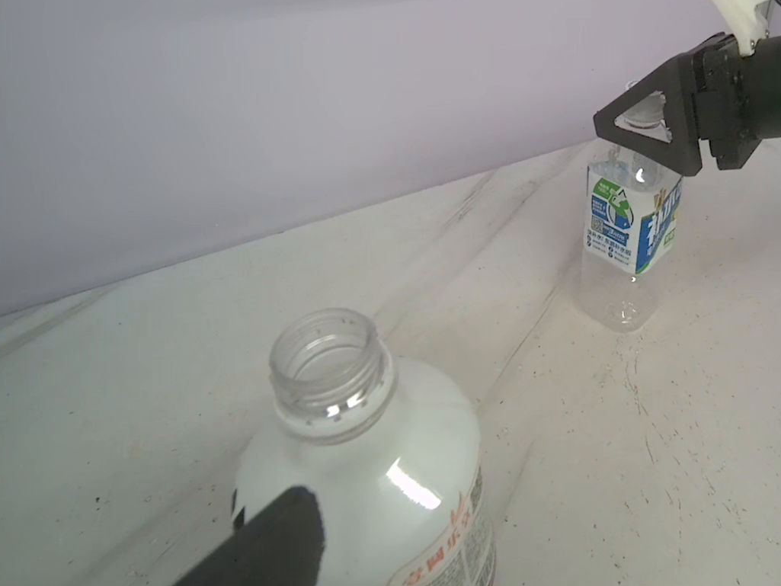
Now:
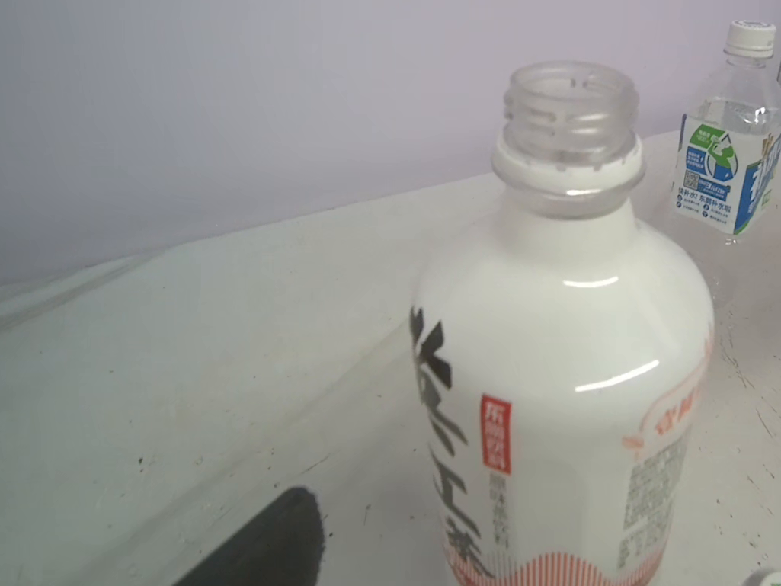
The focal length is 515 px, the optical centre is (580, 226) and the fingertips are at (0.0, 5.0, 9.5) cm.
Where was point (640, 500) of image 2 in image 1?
out of view
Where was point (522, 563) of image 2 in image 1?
out of view
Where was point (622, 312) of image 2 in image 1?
[375, 506]
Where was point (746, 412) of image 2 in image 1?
[635, 439]
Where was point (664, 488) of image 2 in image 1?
out of view
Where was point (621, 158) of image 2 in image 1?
[365, 397]
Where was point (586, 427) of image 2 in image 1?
out of view
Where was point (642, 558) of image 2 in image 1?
out of view
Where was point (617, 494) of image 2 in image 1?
out of view
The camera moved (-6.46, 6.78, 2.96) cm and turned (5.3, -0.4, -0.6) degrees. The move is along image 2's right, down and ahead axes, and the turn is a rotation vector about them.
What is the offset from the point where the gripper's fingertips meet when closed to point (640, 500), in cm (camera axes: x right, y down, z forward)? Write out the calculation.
Same point in image 1: out of view, so can't triangulate
Estimated depth ~ 11.9 cm
Right of the camera ~ 1.4 cm
Down from the camera ~ 5.9 cm
From the fingertips = (right, down, depth) - fingertips = (1.4, 5.9, 11.9) - (0.0, 5.0, 9.5) = (1.4, 0.9, 2.4) cm
Is that point where the fingertips would close? no
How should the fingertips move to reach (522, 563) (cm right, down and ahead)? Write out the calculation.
Same point in image 1: out of view, so can't triangulate
Estimated depth ~ 12.3 cm
Right of the camera ~ -1.4 cm
Down from the camera ~ 7.6 cm
From the fingertips = (right, down, depth) - fingertips = (-1.4, 7.6, 12.3) - (0.0, 5.0, 9.5) = (-1.4, 2.6, 2.8) cm
Is that point where the fingertips would close? no
